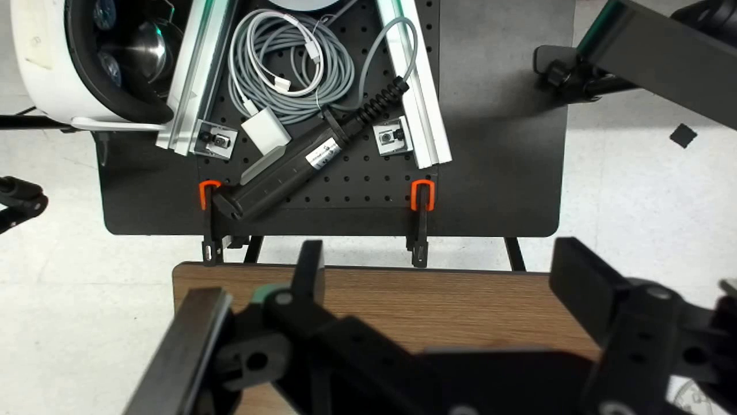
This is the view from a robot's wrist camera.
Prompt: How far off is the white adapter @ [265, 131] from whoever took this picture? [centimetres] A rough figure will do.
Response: 51 cm

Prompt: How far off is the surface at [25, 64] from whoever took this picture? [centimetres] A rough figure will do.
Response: 38 cm

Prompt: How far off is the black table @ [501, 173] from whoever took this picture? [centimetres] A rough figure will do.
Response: 54 cm

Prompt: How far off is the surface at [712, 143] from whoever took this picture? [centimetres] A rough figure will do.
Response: 119 cm

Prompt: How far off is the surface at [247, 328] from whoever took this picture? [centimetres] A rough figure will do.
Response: 11 cm

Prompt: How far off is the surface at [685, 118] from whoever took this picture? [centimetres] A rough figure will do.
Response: 118 cm

